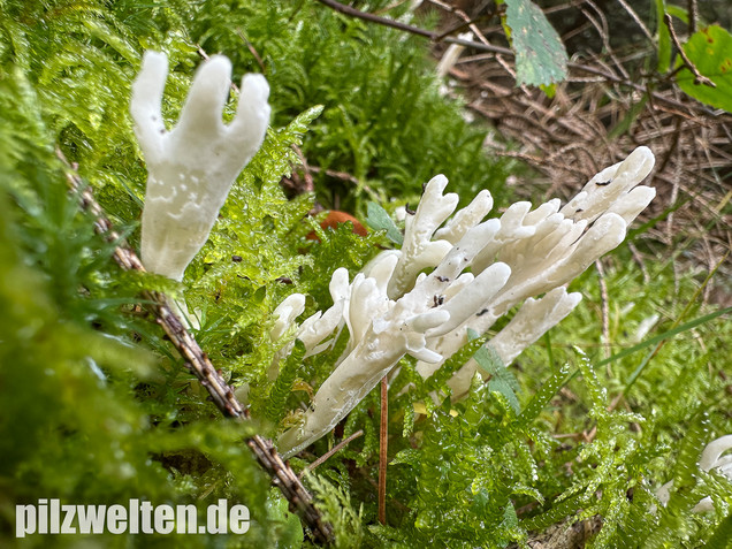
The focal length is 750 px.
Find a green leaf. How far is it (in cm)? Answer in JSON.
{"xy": [496, 372], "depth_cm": 13.2}
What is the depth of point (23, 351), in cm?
7.1
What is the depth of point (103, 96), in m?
0.118
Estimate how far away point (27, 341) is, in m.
0.071
